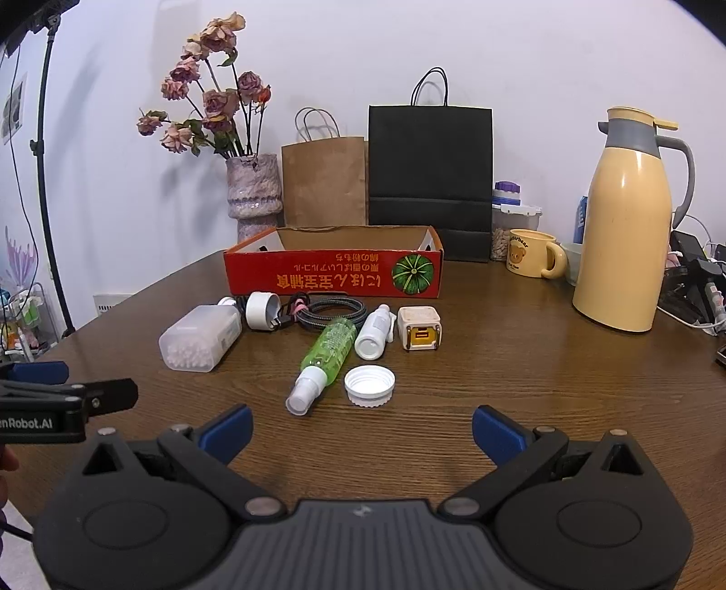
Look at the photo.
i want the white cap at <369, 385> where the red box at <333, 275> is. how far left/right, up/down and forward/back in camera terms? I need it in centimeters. Left by 4.9cm, up by 12.4cm, forward by 21.4cm
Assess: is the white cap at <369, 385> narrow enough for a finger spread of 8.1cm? Yes
